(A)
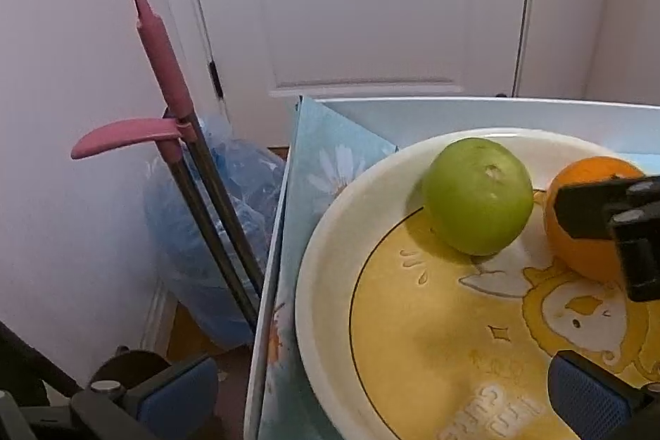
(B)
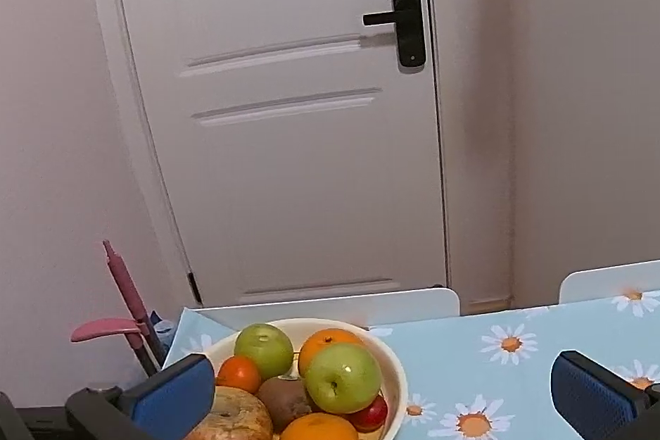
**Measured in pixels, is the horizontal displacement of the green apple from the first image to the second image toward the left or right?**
left

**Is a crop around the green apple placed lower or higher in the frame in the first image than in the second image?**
higher

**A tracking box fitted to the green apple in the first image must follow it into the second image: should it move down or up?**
down

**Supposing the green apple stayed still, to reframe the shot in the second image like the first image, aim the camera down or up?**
down

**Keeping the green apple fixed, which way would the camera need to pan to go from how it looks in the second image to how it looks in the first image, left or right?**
left

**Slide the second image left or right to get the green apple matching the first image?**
right

